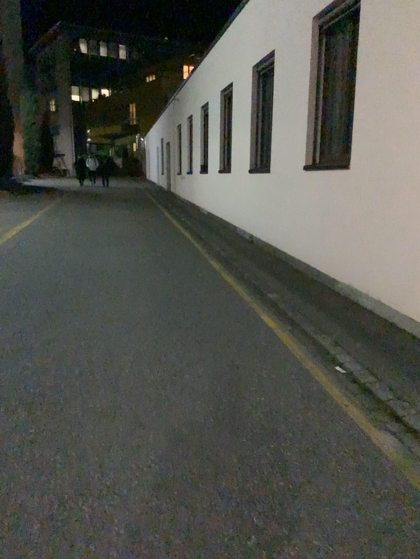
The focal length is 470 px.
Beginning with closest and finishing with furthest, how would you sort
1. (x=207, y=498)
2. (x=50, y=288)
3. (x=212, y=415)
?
1. (x=207, y=498)
2. (x=212, y=415)
3. (x=50, y=288)

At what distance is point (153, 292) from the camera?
5.00m

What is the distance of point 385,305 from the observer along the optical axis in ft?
13.7

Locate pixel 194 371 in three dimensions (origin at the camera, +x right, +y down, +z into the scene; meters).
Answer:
(-0.10, 0.67, 3.21)

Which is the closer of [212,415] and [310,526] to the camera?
[310,526]

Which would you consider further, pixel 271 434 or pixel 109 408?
pixel 109 408

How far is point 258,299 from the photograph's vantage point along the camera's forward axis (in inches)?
193

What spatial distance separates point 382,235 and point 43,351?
298cm

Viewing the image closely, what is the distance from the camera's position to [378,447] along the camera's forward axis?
2414mm

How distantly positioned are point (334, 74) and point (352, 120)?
736 mm

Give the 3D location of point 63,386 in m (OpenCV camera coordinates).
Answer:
(-0.91, 0.70, 2.90)

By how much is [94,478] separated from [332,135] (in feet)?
13.7

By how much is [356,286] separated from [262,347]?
4.89ft

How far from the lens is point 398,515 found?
6.39 ft

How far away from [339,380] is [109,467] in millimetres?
1687

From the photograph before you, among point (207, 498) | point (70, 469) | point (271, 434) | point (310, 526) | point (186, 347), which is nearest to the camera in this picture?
point (310, 526)

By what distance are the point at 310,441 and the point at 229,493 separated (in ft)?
2.00

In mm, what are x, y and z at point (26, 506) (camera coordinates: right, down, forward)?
(-748, 956, 1911)

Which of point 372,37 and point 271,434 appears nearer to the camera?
point 271,434

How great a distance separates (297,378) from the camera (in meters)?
3.18

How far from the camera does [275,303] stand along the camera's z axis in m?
4.76

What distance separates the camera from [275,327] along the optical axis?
4.12m

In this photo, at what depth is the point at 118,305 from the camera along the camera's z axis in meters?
4.53
